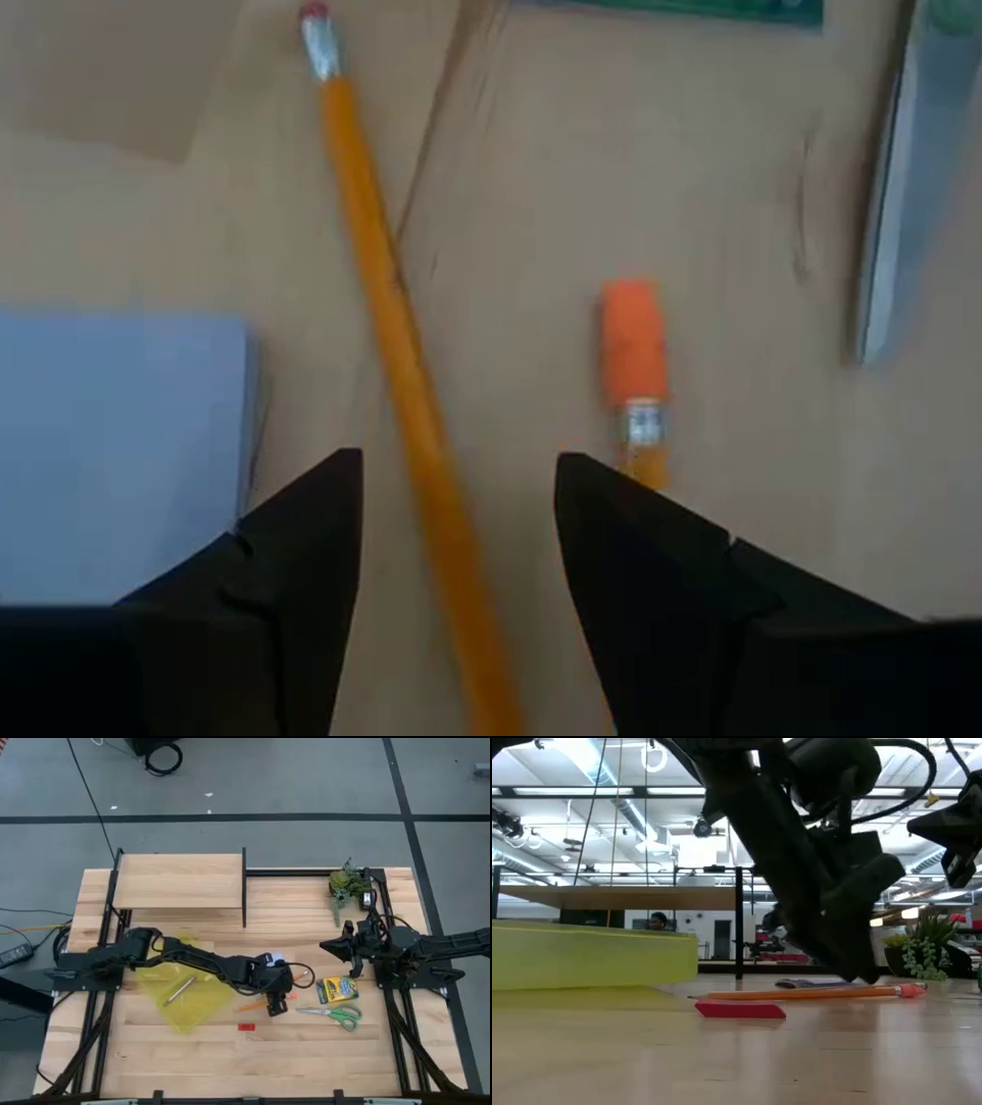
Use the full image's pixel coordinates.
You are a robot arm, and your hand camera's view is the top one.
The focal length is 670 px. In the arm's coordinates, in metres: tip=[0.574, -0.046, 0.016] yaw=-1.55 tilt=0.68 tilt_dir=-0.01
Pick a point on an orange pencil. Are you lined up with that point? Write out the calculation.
Orange pencil: at (390, 358)
Going straight down, the gripper lands at: (466, 496)
Offset right in the image ≈ -0.013 m
Offset up in the image ≈ 0.025 m
Image right, in the arm's axes = (cos(yaw), sin(yaw)) = (cos(-1.55), sin(-1.55)) = (0.021, -1.000)
Image up, in the arm's axes = (-sin(yaw), cos(yaw)) = (1.000, 0.021)
Move = offset right * image right + offset up * image up = -0.013 * (0.021, -1.000) + 0.025 * (1.000, 0.021) = (0.025, 0.014) m
Target = tip + move = (0.574, -0.046) + (0.025, 0.014) = (0.599, -0.032) m
Distance to move = sqrt(0.025^2 + 0.014^2) = 0.029 m
Lined up (within 0.02 m)? 0.029 >= 0.02, so no
